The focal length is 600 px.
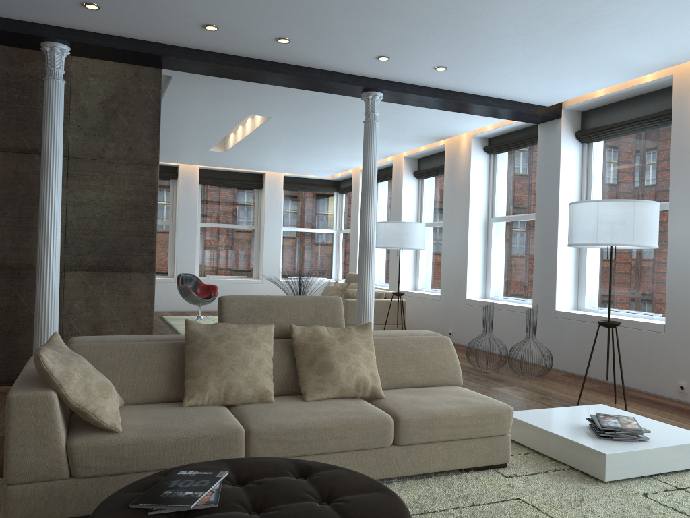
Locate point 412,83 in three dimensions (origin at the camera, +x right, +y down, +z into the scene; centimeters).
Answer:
(69, -179, 611)

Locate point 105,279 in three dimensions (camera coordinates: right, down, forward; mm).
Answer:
(-2172, 186, 5418)

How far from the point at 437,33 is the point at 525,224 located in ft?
12.5

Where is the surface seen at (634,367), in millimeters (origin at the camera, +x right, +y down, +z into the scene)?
(2835, 1066, 5853)

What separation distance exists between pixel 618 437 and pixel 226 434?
2256mm

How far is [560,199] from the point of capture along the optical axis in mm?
6887

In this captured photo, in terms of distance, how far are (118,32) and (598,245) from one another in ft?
14.0

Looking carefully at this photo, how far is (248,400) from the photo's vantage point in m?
3.20

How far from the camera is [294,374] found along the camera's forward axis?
11.4 ft

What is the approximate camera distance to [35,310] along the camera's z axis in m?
4.98

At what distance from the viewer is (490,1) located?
4.14m

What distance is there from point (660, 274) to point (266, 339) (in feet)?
14.6

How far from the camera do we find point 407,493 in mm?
2997

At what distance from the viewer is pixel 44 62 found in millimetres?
5208

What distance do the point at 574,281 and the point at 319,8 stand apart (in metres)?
4.42

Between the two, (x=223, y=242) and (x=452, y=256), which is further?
(x=223, y=242)

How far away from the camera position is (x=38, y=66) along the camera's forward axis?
204 inches

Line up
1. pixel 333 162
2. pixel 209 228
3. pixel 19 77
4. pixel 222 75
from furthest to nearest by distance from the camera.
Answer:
pixel 209 228 > pixel 333 162 > pixel 222 75 > pixel 19 77

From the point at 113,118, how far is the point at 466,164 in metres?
5.01

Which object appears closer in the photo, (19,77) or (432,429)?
(432,429)

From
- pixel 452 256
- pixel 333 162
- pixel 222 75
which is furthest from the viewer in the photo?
pixel 333 162

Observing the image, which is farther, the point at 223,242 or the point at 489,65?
the point at 223,242

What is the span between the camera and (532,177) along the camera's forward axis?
25.8 feet
